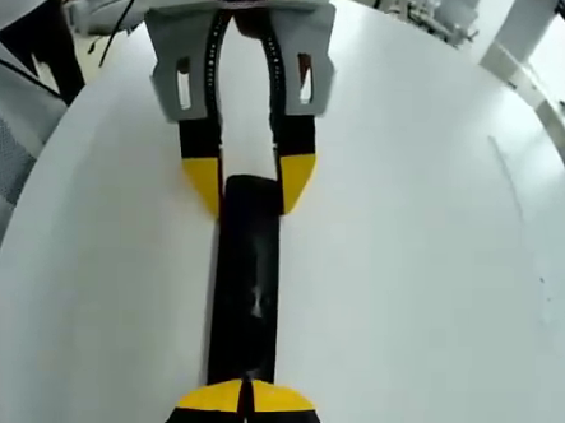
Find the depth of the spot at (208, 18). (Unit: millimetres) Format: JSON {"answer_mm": 103}
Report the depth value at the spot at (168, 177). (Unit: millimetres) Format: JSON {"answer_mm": 186}
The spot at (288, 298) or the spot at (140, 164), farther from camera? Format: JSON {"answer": "spot at (140, 164)"}
